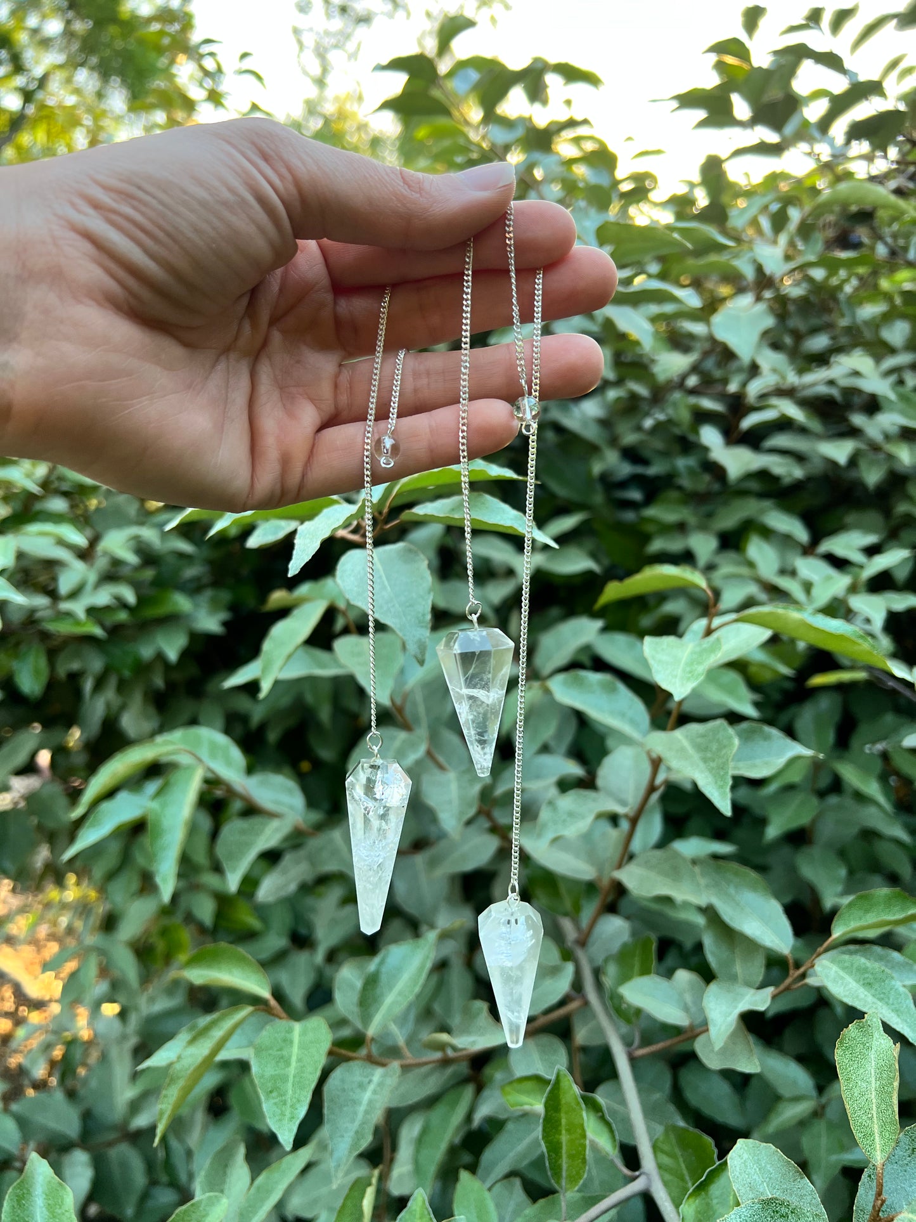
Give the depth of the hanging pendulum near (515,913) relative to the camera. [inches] roughly 11.9 inches
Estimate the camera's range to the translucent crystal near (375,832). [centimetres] roughly 30.6 centimetres
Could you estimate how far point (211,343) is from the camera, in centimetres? roughly 33.8 centimetres
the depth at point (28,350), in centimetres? roughly 29.5 centimetres
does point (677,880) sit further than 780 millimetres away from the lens no
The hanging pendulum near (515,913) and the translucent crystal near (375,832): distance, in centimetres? roughly 4.3 centimetres
